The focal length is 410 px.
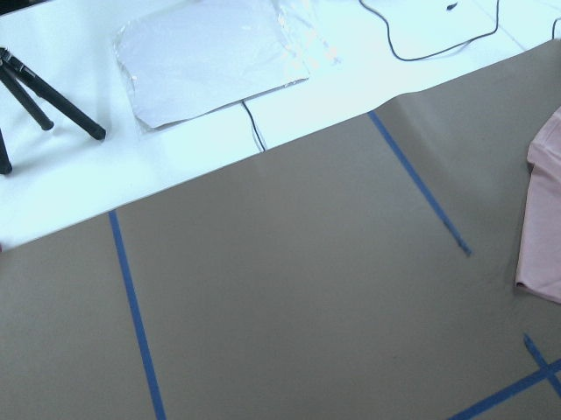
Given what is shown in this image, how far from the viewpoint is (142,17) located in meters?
0.893

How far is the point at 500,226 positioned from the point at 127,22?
2.763ft

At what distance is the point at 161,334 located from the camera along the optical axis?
48.3cm

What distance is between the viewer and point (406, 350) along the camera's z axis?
0.459 m

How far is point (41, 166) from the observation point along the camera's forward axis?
0.736 metres

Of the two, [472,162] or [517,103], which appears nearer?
[472,162]

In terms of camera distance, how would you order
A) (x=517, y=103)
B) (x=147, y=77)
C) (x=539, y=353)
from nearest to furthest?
(x=539, y=353) → (x=517, y=103) → (x=147, y=77)

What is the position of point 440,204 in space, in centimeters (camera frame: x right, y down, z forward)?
(21.2, -1.1, 54.2)

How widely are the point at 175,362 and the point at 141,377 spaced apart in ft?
0.133

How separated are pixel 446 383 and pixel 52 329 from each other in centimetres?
46.1

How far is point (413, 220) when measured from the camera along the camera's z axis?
0.533 m

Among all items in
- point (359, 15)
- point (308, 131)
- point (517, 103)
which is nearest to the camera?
point (517, 103)

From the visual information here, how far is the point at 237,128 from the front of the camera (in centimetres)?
75.4

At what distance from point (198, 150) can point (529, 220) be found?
1.736ft

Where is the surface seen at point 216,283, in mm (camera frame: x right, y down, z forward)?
(-81, 89, 508)

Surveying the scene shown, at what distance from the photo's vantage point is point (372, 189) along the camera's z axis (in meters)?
0.558

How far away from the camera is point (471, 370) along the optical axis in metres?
0.446

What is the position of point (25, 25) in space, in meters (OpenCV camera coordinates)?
(-0.574, -0.421, 0.912)

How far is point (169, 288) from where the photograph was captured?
1.669ft

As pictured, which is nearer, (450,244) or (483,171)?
(450,244)

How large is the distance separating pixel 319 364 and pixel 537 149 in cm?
42.5

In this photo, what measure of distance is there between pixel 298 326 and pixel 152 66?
623 mm

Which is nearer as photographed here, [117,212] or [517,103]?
[117,212]
